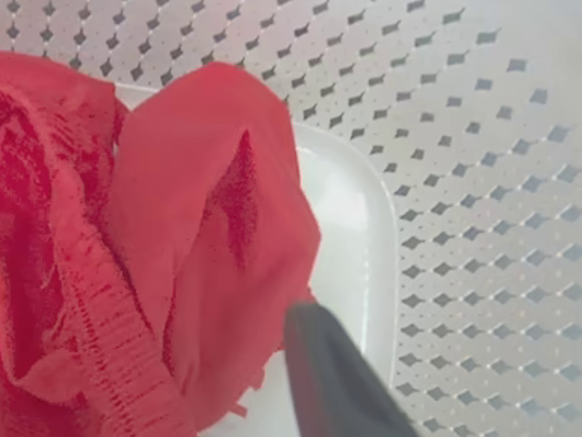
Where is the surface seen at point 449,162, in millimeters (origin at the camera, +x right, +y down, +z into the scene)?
(60, -21, 309)

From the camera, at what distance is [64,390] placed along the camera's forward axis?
0.19 meters

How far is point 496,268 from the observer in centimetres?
30.7

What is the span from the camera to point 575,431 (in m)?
0.27

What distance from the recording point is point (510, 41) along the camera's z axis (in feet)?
0.83

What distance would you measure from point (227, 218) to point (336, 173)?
13.4 cm

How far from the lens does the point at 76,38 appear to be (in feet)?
0.87

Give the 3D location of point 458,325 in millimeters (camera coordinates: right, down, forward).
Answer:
(67, 45, 321)

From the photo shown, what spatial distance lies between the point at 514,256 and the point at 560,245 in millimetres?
20

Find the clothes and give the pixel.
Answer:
[40, 259]

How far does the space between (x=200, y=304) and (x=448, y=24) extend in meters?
0.12

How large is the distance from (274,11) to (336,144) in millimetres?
85

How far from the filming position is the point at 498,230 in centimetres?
30.5

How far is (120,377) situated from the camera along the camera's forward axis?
0.597 ft

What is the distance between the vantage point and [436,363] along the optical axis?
0.33 m
